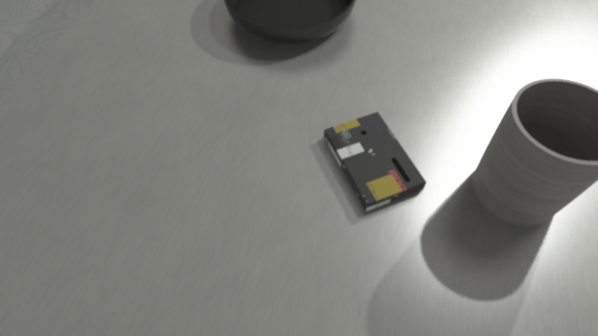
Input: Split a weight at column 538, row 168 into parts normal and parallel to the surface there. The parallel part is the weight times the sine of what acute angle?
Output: 89°
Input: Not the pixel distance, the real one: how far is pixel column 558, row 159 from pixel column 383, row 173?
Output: 11.1cm
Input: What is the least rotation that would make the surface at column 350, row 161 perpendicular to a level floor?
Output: 89°
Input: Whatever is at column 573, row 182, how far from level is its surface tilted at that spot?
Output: 89°
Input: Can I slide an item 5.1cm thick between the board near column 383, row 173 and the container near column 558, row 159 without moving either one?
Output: no
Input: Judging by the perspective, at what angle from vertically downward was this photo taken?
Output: 34°
